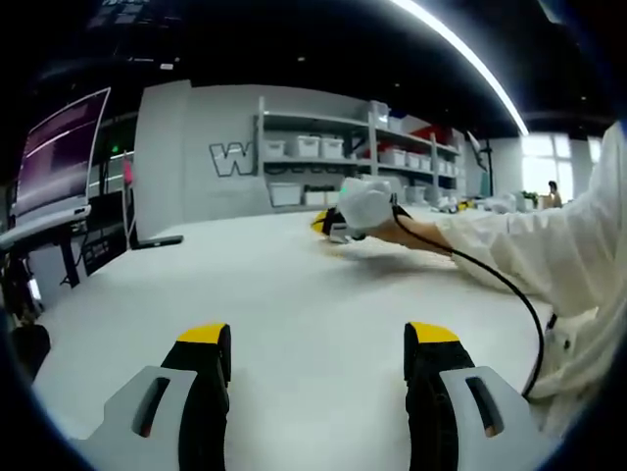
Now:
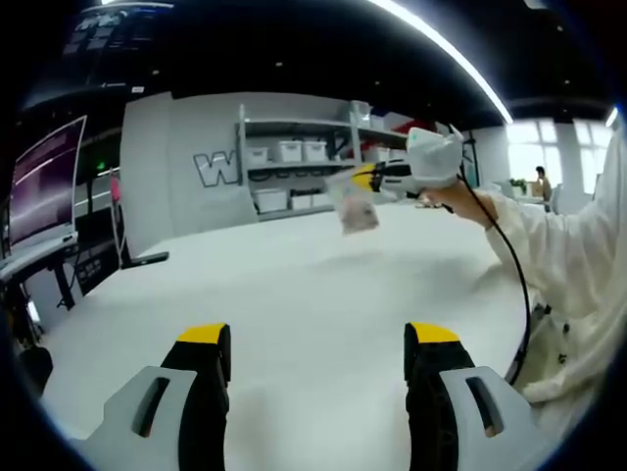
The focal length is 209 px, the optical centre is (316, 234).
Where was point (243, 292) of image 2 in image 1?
[266, 278]
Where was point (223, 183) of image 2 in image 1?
[238, 173]
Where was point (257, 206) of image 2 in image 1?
[271, 199]
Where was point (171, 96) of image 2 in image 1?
[190, 84]
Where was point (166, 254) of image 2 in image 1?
[179, 237]
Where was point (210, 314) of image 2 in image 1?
[231, 298]
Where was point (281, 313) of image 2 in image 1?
[310, 300]
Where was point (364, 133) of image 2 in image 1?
[382, 134]
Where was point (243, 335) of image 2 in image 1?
[271, 321]
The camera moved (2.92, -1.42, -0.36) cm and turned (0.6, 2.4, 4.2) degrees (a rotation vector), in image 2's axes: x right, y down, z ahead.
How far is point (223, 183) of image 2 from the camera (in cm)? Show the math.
Same point in image 1: (238, 173)
Lens distortion: too large to triangulate
Depth ≈ 253.8 cm
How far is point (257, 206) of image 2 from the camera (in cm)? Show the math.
Same point in image 1: (271, 199)
Lens distortion: small
With the camera's turn undone = (271, 199) rotated by (-0.6, -2.4, -4.2) degrees = (259, 205)
Disparity in x = 259 − 257 = 2 px, too small to triangulate
Depth ≈ 246.2 cm
